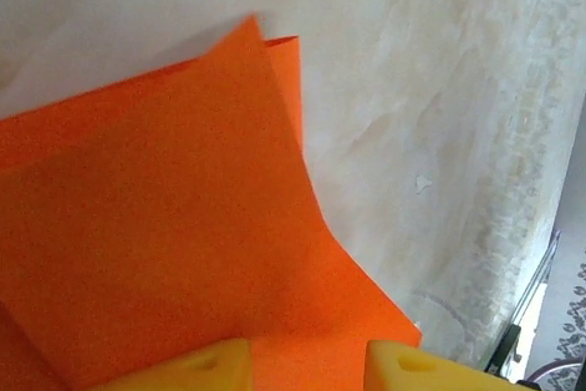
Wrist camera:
the orange sheet at (131, 223) from gripper fingertips (cm): 4.6
